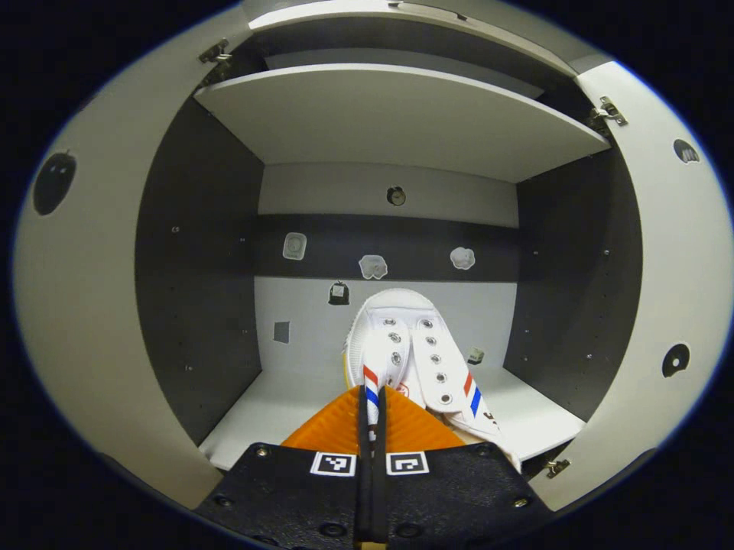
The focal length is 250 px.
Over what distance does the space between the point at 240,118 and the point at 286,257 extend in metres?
0.261

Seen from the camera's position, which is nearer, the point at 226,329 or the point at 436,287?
the point at 226,329

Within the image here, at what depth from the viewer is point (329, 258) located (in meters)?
0.396

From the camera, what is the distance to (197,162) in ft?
0.621

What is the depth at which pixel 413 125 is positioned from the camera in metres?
0.259

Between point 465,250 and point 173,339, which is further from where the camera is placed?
point 465,250

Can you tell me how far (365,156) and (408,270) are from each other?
0.231 m

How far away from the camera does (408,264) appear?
1.324ft

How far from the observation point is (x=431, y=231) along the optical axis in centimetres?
39.9

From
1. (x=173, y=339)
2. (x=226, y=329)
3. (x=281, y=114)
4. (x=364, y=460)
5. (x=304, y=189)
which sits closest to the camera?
(x=364, y=460)

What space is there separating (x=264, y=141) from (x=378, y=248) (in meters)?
0.271

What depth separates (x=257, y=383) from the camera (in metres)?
0.360

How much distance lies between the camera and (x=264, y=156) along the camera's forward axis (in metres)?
0.345

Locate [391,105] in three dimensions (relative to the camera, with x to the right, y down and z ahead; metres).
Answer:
(0.026, -0.221, 0.215)

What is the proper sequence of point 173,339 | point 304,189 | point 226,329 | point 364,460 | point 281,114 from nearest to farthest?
point 364,460 → point 173,339 → point 281,114 → point 226,329 → point 304,189

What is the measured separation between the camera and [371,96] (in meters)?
0.200

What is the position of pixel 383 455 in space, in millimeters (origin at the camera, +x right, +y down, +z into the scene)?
(5, 70, 62)

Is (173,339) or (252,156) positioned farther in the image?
(252,156)

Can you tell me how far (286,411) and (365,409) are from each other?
0.268 metres

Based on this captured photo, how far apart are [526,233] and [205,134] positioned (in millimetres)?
538

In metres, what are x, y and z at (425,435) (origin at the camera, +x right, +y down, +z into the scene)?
(0.024, 0.076, 0.079)

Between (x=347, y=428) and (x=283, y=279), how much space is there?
0.344 m

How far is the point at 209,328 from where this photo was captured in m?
0.250
